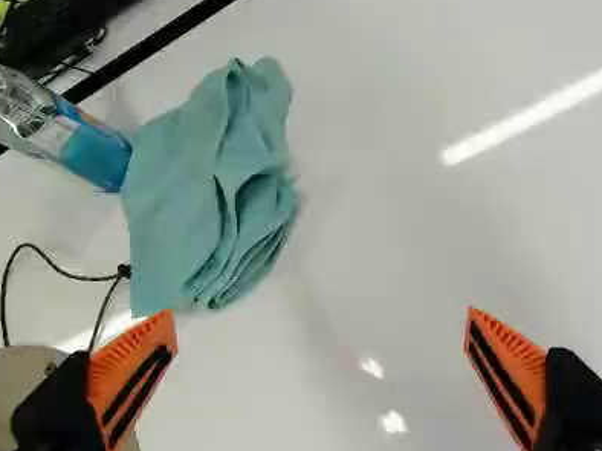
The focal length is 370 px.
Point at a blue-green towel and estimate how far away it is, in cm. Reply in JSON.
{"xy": [207, 193], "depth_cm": 34.6}
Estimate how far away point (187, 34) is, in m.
0.47
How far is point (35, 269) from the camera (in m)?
0.43
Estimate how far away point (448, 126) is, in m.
0.34
